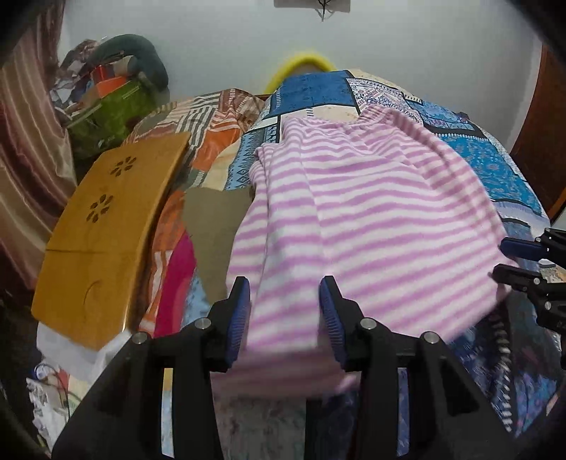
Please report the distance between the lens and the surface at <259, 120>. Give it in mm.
Close to 456 mm.
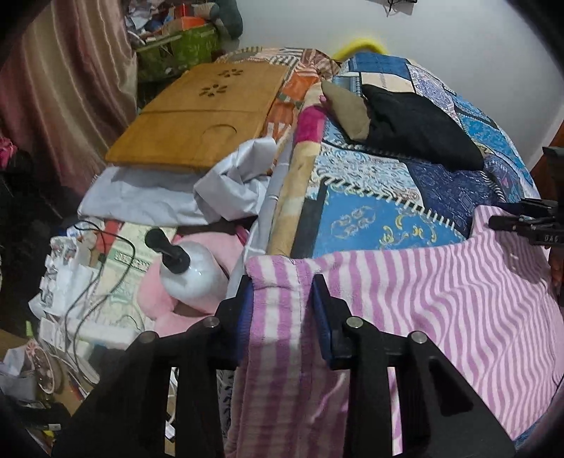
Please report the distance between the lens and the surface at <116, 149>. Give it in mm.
Close to 347 mm.
